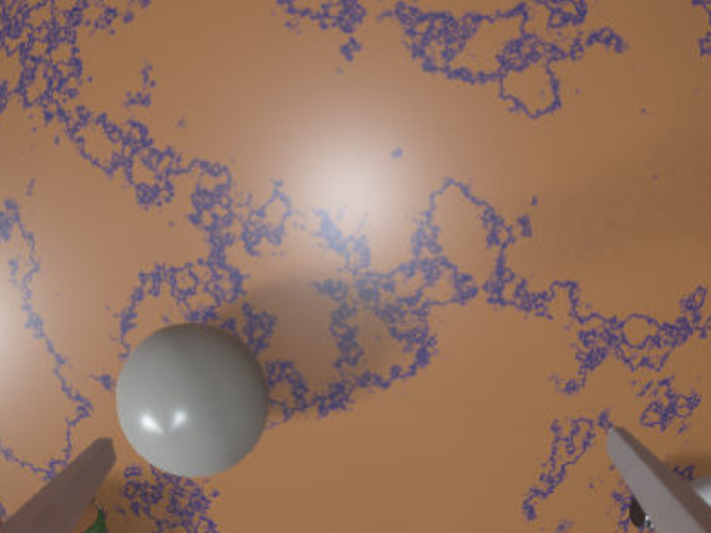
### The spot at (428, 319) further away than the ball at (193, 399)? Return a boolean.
True

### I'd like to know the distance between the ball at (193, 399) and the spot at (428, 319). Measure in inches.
2.8 in.

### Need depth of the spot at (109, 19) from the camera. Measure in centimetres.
15.0 cm.

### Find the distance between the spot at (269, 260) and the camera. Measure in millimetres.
162 mm.

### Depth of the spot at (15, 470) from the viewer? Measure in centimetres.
18.1 cm.

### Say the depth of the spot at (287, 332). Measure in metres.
0.166 m.

